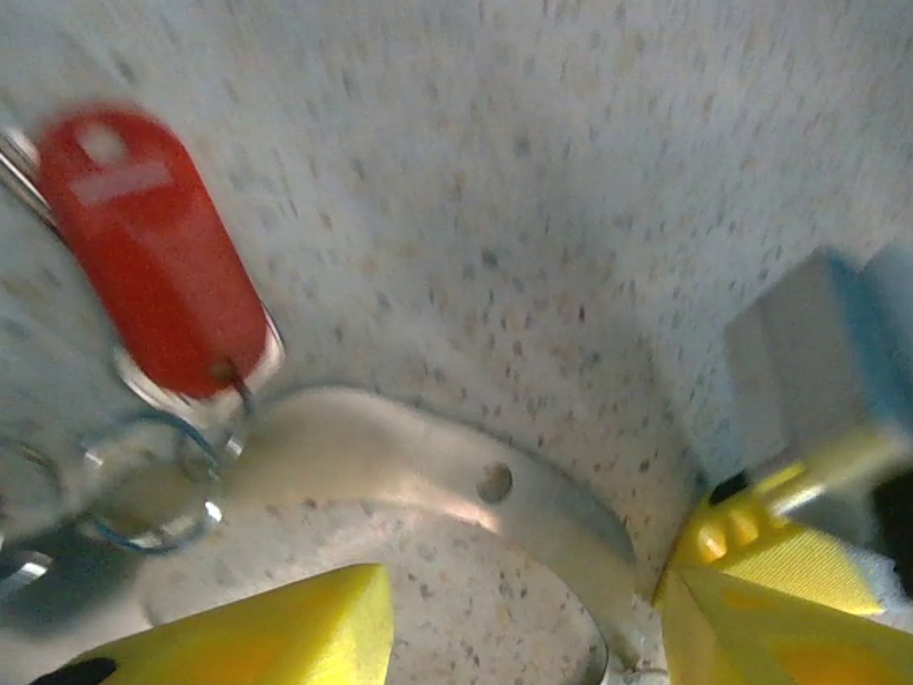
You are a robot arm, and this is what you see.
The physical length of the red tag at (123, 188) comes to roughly 4.8 centimetres.
